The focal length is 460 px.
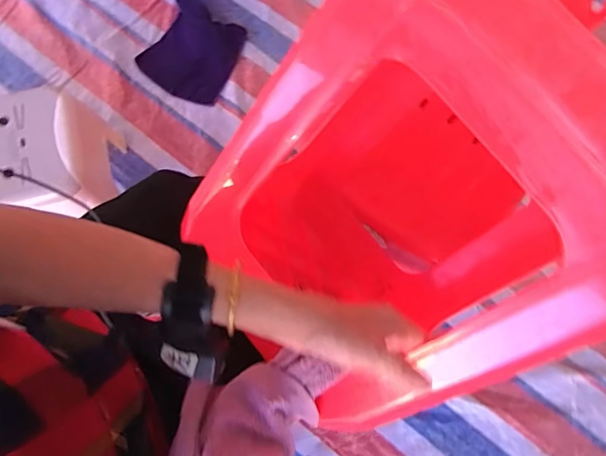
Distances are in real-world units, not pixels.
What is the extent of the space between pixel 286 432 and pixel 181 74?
1022mm

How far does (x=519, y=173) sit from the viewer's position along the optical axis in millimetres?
322

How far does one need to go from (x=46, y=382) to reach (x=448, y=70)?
0.355 metres

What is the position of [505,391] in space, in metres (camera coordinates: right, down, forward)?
(0.428, 0.345, 0.989)

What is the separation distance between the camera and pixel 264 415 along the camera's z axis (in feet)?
1.233

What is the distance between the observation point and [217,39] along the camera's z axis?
4.016 feet

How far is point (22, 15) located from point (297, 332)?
4.293 ft

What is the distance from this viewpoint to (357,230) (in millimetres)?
710

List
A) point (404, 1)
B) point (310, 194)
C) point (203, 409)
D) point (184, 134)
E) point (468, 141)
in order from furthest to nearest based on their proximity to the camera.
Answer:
point (184, 134), point (468, 141), point (310, 194), point (203, 409), point (404, 1)

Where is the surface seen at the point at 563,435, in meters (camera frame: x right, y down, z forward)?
(0.535, 0.425, 0.966)

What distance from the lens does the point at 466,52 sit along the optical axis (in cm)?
31.0

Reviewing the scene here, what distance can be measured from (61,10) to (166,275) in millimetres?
1236

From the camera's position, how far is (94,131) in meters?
0.983

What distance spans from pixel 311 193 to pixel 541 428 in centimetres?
71.8

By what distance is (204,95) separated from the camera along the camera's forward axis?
1.175m

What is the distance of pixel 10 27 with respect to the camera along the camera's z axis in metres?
1.198

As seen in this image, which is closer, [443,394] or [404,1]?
[404,1]

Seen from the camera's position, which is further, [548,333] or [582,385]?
[582,385]

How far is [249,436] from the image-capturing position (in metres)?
0.377

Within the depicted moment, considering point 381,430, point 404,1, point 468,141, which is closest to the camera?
point 404,1

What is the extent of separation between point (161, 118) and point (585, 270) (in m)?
1.049

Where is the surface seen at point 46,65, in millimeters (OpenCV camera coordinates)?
(-657, -416, 1172)

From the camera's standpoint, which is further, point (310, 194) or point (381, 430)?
point (381, 430)
